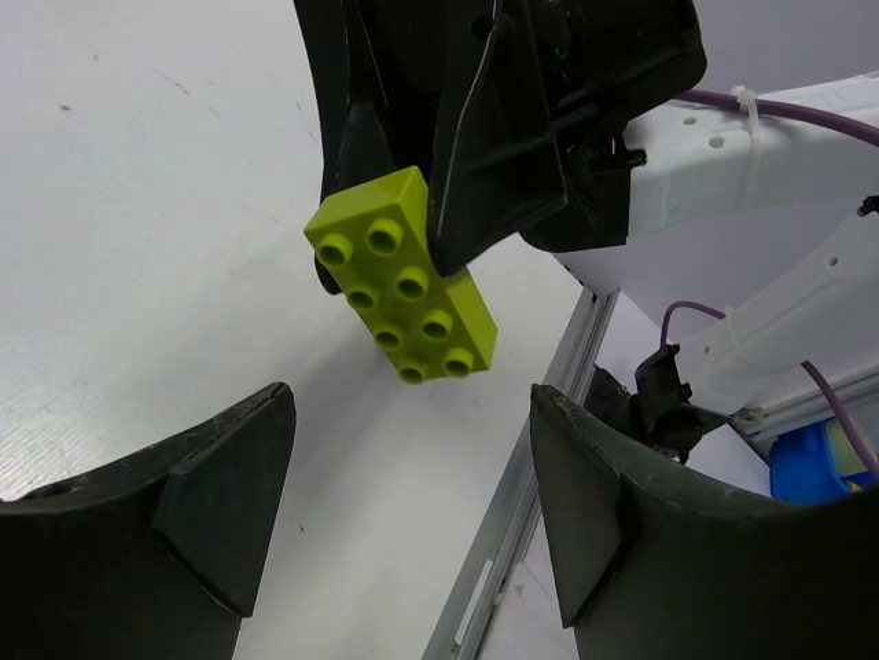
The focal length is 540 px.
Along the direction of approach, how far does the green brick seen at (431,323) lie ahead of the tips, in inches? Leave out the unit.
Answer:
0.9
